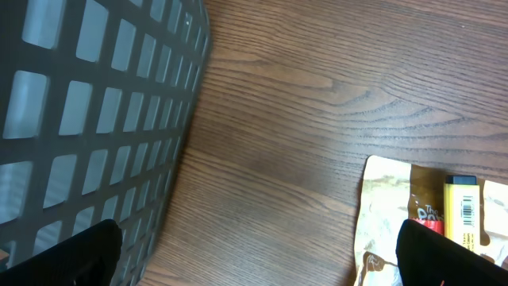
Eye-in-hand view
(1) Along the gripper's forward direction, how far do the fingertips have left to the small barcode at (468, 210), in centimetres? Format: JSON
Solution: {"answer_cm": 10.5}
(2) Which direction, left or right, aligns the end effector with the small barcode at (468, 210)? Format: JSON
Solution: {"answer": "right"}
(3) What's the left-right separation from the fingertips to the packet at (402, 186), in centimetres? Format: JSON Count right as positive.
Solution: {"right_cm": 15.3}
